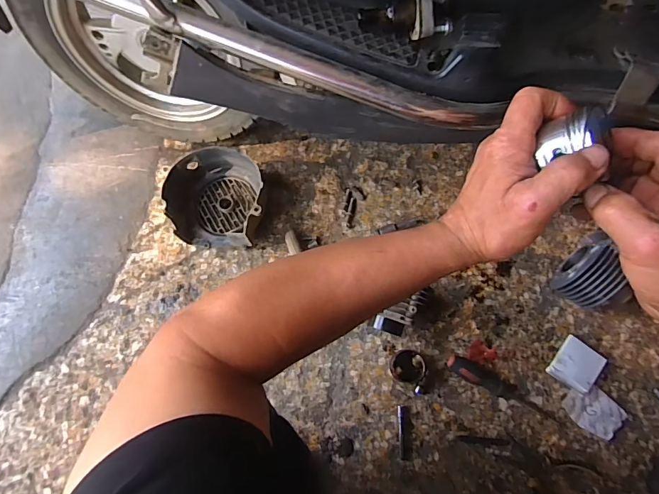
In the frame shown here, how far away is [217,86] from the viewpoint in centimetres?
33.9

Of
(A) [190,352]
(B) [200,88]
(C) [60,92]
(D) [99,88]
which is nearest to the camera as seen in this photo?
(A) [190,352]

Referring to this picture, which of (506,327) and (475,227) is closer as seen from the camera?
(475,227)

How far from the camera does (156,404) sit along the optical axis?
0.754 ft

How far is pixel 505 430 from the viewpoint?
616 mm

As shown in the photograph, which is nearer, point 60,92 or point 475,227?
point 475,227

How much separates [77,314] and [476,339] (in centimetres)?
69.2

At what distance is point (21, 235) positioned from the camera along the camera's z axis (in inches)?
30.23

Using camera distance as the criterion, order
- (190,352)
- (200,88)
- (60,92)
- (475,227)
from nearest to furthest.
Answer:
(190,352)
(475,227)
(200,88)
(60,92)

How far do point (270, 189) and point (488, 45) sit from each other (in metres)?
0.494

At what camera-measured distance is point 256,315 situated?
0.883ft

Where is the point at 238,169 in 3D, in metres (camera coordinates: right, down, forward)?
(-0.170, -0.144, 0.761)

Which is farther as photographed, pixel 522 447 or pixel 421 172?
pixel 421 172

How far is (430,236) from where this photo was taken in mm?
290

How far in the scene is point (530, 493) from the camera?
1.924 ft

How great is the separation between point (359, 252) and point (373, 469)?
477 millimetres

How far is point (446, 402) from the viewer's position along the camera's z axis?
2.094ft

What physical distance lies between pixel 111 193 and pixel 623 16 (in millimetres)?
827

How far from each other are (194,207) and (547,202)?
2.052 ft

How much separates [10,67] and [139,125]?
41.6 cm

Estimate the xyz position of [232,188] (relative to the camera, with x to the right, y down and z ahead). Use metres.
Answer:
(-0.179, -0.108, 0.753)

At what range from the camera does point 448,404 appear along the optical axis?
637 mm

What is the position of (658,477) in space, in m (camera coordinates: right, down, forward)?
(0.497, 0.349, 0.582)
